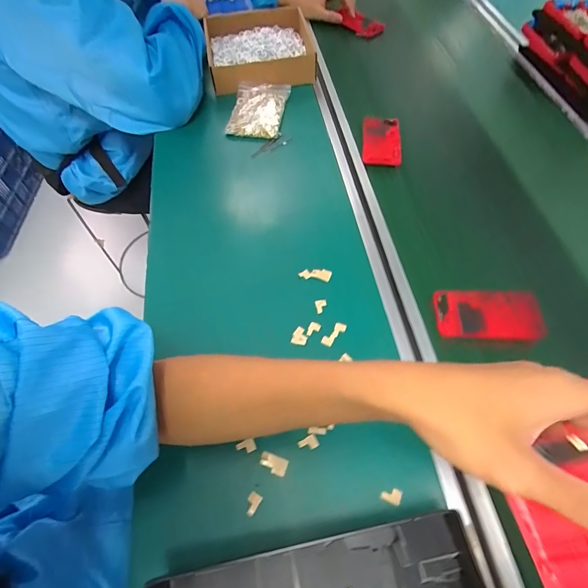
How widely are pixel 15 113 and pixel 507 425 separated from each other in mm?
896

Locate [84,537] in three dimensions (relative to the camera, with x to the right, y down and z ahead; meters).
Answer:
(-0.218, 0.252, 0.368)

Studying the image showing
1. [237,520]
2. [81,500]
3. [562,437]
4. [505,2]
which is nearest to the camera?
[562,437]

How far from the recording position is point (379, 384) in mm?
237

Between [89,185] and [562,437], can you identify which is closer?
[562,437]

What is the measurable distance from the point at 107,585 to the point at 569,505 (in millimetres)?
407

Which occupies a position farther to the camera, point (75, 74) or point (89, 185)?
point (89, 185)

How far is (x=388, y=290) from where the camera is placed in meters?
0.574

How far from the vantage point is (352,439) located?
370 mm

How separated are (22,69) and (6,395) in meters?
0.634

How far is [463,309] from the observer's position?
0.437 m

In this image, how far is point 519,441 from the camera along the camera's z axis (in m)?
0.198

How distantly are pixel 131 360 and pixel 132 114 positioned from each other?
20.23 inches

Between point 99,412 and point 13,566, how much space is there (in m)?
0.218

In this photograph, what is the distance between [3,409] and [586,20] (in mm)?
1022

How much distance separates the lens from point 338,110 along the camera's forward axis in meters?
0.594

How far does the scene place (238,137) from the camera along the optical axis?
62.8 centimetres

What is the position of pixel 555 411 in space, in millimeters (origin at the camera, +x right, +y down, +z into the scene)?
(149, 67, 202)

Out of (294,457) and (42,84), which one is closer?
(294,457)

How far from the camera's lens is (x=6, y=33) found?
548mm

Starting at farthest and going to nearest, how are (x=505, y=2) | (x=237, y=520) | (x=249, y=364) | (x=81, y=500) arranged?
(x=505, y=2) > (x=81, y=500) > (x=237, y=520) > (x=249, y=364)

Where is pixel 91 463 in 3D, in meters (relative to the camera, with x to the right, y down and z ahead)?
(-0.151, 0.126, 0.263)

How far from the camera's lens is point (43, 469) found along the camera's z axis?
0.254 m
